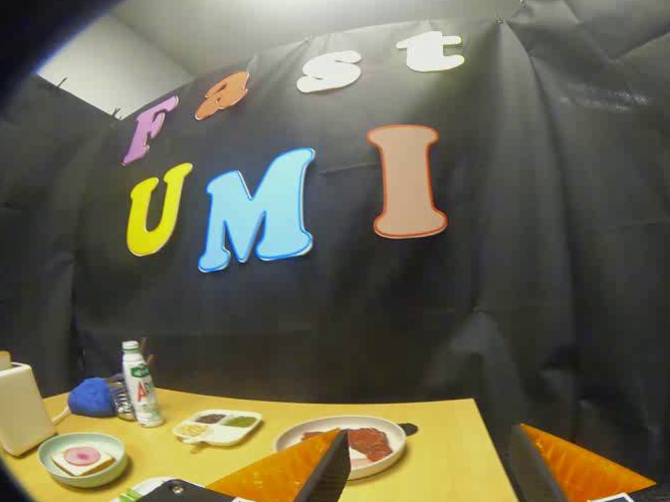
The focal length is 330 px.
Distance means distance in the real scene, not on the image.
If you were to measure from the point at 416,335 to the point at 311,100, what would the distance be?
0.71 meters

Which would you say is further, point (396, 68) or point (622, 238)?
point (396, 68)

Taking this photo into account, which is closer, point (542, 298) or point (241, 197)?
point (542, 298)

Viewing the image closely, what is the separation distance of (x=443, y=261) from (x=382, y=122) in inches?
15.60

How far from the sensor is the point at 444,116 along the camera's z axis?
66.6 centimetres

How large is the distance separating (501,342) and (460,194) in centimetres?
34.3

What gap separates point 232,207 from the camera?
777 millimetres

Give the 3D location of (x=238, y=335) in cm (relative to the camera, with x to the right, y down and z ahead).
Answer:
(-22.7, 20.5, 70.4)

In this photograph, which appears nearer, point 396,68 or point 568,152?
point 568,152

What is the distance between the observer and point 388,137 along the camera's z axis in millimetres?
686

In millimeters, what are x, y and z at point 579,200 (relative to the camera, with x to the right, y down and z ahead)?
(461, -138, 512)

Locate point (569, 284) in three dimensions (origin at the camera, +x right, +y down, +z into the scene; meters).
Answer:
(0.430, 0.059, 0.497)

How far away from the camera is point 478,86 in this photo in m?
0.66

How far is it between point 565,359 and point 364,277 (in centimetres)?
43.4

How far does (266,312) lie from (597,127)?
80.0cm

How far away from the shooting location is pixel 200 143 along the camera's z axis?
0.90 meters

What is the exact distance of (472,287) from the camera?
0.57m

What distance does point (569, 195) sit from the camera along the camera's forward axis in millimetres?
531

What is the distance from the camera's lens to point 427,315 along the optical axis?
58.0cm

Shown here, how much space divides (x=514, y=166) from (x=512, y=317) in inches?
13.89

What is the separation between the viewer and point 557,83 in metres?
0.50
